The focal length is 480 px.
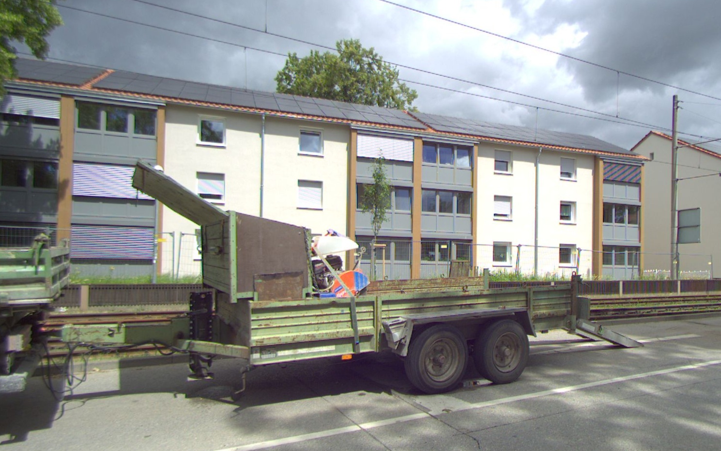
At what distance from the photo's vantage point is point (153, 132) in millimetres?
22434

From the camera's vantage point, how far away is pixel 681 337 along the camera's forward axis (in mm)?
8247

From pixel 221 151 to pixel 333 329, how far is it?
20202mm

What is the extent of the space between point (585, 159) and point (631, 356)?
83.8ft

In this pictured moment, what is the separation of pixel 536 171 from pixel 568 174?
105 inches

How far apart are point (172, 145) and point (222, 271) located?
20205 millimetres

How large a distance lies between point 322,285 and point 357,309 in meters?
1.39

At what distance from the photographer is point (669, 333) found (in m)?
8.69

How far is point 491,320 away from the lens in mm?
5616

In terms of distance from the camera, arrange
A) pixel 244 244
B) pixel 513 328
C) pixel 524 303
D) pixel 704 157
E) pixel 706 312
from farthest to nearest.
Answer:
pixel 704 157 > pixel 706 312 > pixel 524 303 > pixel 513 328 > pixel 244 244

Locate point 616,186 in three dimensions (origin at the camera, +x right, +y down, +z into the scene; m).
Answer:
(16.46, -2.42, 29.55)

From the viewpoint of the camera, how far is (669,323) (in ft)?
32.7

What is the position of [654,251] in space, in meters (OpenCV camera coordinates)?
(23.76, 2.01, 36.55)

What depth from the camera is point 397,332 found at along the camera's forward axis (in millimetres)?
4955

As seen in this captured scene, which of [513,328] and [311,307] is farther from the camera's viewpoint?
[513,328]

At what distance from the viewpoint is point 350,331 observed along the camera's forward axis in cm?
497

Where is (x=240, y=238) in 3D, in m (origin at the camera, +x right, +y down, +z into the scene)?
(-1.12, 0.12, 4.63)

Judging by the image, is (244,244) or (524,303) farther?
(524,303)

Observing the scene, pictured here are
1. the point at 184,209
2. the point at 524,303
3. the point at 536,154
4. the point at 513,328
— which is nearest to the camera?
the point at 184,209

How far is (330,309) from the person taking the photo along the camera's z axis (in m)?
4.92

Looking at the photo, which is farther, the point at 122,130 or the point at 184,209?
the point at 122,130

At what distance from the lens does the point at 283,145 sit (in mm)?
24491

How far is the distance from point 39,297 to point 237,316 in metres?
1.68
